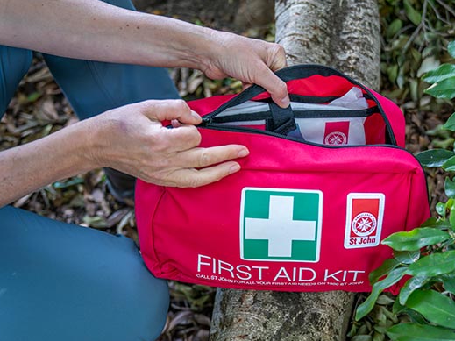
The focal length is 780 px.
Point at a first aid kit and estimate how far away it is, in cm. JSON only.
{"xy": [288, 191], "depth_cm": 73.9}
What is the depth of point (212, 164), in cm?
73.1
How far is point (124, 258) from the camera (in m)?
0.82
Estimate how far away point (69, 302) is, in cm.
78.0
